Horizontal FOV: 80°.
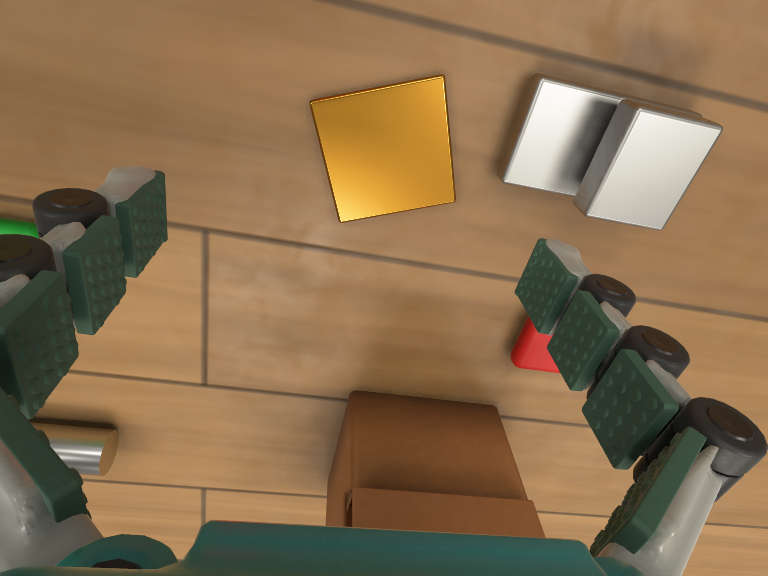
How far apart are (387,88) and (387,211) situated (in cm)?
7.2

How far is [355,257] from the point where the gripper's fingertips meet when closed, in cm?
16.2

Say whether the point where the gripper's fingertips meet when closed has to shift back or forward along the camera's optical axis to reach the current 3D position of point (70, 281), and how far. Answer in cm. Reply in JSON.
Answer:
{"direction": "back", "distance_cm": 5.2}

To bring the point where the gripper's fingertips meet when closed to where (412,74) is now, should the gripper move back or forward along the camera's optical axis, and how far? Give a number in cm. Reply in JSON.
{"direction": "forward", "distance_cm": 10.0}

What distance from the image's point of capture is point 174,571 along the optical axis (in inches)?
1.61

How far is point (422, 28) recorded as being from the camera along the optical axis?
23.7 centimetres

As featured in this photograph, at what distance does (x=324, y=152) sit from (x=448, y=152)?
0.236 feet

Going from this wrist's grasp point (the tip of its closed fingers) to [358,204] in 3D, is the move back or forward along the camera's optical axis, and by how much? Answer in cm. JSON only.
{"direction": "forward", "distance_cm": 13.6}

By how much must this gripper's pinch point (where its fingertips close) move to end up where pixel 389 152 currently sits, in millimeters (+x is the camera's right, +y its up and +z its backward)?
(12, 62, -119)

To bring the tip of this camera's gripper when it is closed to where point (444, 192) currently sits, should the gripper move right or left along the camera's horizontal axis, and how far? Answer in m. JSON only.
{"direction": "right", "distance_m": 0.045}

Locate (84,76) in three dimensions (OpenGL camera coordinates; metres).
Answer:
(-0.156, 0.110, -0.240)

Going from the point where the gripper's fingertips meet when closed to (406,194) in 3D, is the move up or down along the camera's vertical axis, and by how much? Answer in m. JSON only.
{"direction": "up", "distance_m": 0.041}

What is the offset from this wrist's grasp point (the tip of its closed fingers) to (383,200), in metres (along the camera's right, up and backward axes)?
(0.008, 0.037, -0.135)

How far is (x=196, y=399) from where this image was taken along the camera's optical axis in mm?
376

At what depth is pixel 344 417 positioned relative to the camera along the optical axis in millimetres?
388

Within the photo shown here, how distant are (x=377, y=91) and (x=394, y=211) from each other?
0.071 metres

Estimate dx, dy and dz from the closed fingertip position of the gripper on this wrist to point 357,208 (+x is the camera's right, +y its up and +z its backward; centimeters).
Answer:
(-0.8, 3.3, -13.7)

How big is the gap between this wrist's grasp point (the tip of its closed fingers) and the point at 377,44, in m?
0.143

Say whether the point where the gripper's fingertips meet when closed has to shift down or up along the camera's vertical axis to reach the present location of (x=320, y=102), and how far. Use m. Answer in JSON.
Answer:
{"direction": "up", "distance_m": 0.084}

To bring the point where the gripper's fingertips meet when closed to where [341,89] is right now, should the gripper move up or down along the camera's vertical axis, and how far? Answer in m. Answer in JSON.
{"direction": "up", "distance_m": 0.091}
